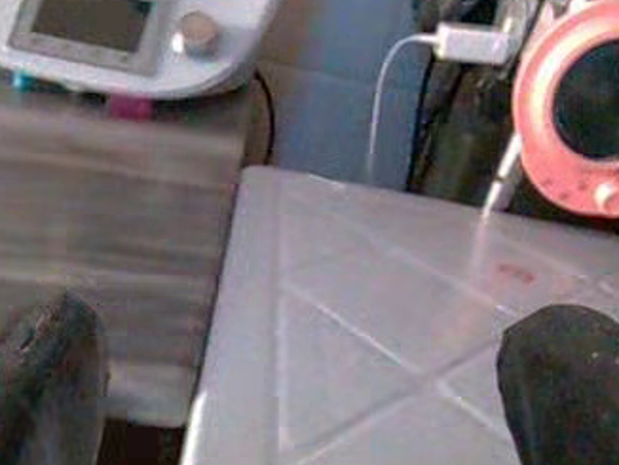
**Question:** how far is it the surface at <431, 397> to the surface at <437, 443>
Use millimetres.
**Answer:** Around 33 millimetres

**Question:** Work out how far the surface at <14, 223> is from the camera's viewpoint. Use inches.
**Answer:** Around 14.9 inches

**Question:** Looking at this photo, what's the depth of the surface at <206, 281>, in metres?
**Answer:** Around 0.365 metres

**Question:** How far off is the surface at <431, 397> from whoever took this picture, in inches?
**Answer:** Around 12.3 inches

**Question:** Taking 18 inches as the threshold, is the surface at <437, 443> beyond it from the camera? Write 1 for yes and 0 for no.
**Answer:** 0

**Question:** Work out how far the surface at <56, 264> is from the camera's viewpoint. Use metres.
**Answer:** Around 0.346 metres

